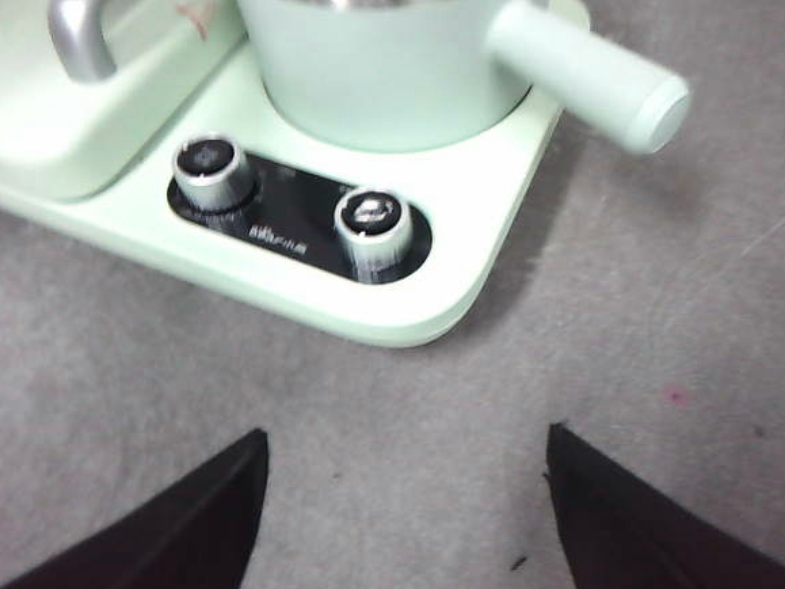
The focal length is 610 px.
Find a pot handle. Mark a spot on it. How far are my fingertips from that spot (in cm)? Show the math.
Where the fingertips would meet: at (408, 447), depth ≈ 12.3 cm
Pot handle: at (614, 88), depth ≈ 23.2 cm
Forward = object depth - fingertip depth = 23.2 - 12.3 = 10.9 cm
Right of the fingertips ≈ 7.8 cm
Down from the fingertips ≈ -10.9 cm
Straight-line distance = sqrt(forward^2 + right^2 + down^2) = sqrt(10.9^2 + 7.8^2 + (-10.9)^2) = 17.3 cm
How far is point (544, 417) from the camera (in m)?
0.288
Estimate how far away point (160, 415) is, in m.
0.300
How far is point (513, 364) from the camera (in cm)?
30.3
